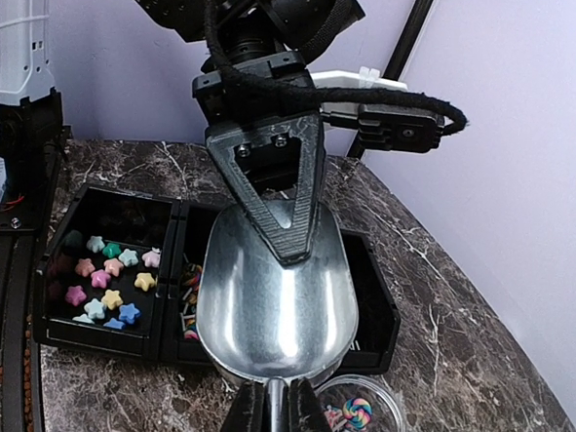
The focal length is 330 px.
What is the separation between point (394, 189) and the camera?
0.82 metres

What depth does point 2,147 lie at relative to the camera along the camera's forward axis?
30.6 centimetres

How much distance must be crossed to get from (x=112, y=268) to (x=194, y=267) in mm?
98

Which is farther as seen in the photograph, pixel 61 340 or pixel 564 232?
pixel 564 232

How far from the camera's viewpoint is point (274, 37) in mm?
226

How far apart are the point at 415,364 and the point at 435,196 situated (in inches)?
17.28

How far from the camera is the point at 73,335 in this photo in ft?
0.77

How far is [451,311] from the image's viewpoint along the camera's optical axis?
501mm

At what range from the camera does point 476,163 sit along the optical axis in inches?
24.51

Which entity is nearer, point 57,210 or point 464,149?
point 57,210

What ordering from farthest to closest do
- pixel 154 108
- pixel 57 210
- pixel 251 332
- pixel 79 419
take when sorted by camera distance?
pixel 154 108 > pixel 57 210 > pixel 79 419 > pixel 251 332

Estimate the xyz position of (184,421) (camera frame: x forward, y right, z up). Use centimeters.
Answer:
(24.9, -9.1, -18.4)

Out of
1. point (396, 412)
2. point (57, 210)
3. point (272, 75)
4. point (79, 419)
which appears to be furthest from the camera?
point (57, 210)

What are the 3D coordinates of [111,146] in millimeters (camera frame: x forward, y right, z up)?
(542, -320, 128)

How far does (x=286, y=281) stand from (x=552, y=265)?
58.5 cm

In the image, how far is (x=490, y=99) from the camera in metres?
0.58

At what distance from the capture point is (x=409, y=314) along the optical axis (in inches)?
18.25

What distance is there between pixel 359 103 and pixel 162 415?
11.47 inches

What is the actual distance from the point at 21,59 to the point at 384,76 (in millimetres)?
801

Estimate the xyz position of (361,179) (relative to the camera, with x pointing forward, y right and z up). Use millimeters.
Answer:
(777, 174, 86)

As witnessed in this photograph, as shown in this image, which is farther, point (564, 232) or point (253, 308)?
point (564, 232)

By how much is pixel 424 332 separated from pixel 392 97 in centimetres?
38.3

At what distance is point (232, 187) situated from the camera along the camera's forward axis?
0.573 feet
